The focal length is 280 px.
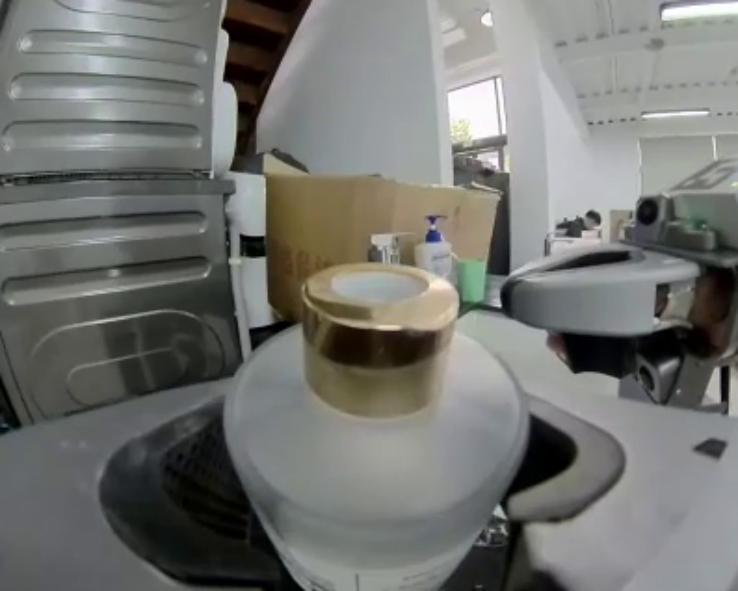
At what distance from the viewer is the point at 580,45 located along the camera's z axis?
193.2 centimetres

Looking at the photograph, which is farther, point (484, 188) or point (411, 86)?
point (411, 86)

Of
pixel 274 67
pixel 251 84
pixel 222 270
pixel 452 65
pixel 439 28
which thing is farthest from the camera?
pixel 452 65

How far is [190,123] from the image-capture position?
1.459ft

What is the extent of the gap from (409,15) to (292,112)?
1.044m

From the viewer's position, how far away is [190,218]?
50.2cm

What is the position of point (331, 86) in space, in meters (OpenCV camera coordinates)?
(-0.217, -1.167, 1.282)

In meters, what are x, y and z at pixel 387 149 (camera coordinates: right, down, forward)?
(0.087, -0.663, 1.156)

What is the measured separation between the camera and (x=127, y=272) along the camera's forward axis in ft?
1.439

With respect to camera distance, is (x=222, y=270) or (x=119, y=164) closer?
(x=119, y=164)

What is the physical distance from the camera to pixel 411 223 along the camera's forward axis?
0.560 metres

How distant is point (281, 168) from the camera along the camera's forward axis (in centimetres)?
81.2

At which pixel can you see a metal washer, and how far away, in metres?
[116,242], 0.411 metres

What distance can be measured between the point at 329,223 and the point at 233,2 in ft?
5.531

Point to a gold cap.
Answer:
(378, 337)

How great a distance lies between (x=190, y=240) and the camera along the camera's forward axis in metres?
0.514

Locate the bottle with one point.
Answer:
(374,472)

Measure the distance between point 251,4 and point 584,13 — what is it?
3.103m

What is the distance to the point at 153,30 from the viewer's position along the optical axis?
316 millimetres

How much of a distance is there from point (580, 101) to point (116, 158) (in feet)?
19.810
